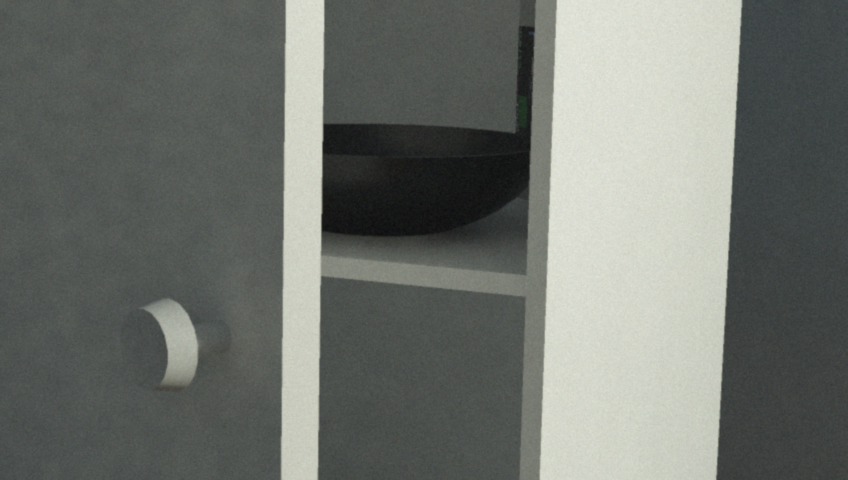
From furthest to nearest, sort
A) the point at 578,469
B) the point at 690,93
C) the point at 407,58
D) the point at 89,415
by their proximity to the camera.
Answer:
the point at 407,58 → the point at 690,93 → the point at 578,469 → the point at 89,415

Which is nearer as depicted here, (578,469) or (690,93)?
(578,469)

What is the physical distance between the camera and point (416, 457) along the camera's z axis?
958 millimetres

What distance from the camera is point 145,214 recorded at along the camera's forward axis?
1.709ft

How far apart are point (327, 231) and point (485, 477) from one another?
1.017ft

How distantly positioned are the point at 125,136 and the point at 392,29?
0.418 meters

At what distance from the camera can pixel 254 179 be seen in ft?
1.574

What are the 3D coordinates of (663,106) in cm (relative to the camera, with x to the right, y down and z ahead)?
(10.4, -5.8, 72.0)

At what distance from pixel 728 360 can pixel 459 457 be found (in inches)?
39.46

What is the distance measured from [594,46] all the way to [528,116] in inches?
6.59

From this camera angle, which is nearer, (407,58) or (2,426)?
(2,426)

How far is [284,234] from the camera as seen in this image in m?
0.473

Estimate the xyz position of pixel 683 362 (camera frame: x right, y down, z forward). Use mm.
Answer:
(125, 59, 796)

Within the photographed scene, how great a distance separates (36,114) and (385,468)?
45.5 cm

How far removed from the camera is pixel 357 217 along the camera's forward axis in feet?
2.121

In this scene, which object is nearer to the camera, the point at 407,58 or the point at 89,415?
the point at 89,415

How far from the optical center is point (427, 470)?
95.6 centimetres

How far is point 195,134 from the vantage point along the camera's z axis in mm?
498

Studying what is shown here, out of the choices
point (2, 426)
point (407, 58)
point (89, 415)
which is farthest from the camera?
point (407, 58)

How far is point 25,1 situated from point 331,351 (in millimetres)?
442

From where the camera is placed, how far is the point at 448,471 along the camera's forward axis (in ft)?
3.120

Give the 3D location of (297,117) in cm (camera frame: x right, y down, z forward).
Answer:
(-3.6, -3.5, 47.0)

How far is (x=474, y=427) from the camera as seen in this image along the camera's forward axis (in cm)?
94.1
